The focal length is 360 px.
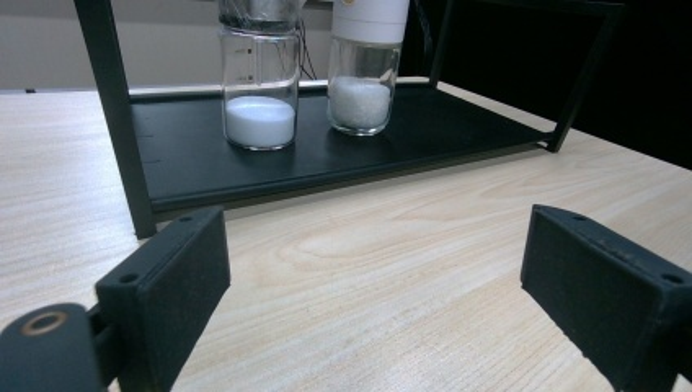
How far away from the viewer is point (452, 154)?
29.9 centimetres

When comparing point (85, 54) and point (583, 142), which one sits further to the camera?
point (85, 54)

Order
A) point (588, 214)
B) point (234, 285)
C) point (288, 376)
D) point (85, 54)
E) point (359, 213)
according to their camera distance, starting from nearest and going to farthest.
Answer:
point (288, 376), point (234, 285), point (359, 213), point (588, 214), point (85, 54)

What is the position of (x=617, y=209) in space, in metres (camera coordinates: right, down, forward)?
(0.216, 0.011, 0.279)

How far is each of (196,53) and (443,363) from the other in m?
1.621

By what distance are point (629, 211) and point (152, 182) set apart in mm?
351

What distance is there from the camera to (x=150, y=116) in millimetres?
311

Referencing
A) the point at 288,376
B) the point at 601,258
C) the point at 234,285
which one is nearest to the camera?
the point at 601,258

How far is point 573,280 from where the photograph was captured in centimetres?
6.9

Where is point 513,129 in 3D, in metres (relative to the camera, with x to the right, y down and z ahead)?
(0.185, -0.074, 0.391)

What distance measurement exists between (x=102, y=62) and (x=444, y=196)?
22.0 centimetres

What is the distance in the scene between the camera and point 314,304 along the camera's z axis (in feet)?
0.542

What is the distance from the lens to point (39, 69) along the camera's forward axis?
4.024 ft

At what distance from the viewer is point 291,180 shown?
0.762 feet

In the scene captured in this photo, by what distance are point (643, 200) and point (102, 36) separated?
1.285ft

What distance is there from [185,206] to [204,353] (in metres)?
0.092

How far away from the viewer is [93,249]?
0.593 feet

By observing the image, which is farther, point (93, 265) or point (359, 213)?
point (359, 213)

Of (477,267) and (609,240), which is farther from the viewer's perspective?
(477,267)

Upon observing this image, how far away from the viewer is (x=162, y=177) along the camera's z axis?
230 mm

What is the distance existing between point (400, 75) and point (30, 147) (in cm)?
141.4

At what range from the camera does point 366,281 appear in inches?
7.17

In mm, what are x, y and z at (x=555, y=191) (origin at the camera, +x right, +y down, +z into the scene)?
(175, -4, 294)
